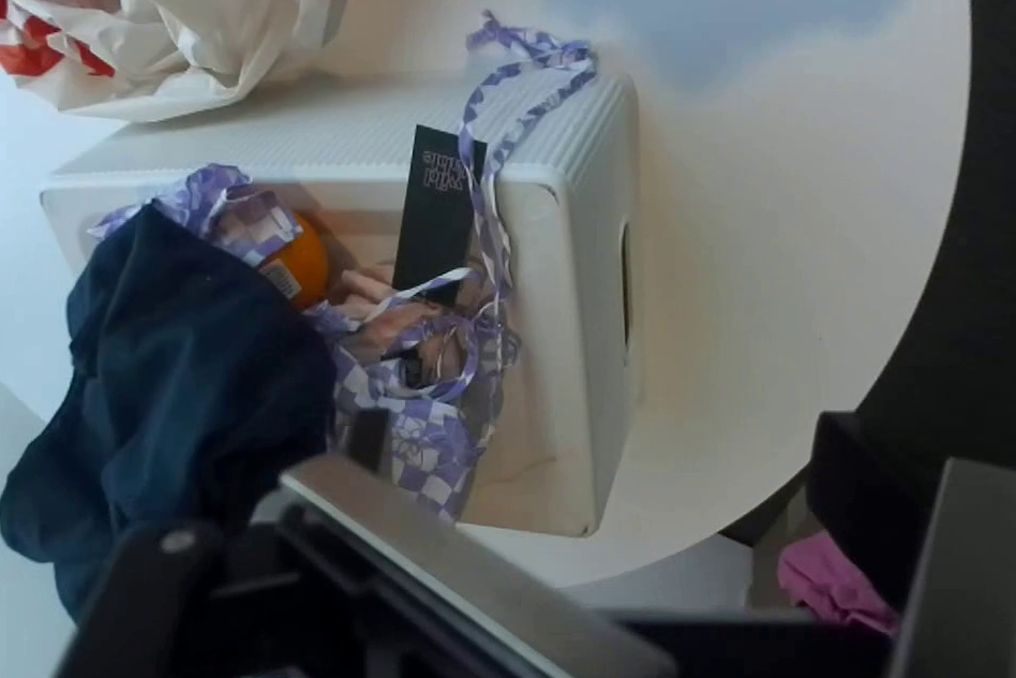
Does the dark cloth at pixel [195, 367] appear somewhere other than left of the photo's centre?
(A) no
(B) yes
A

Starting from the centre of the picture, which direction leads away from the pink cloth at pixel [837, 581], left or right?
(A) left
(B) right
A

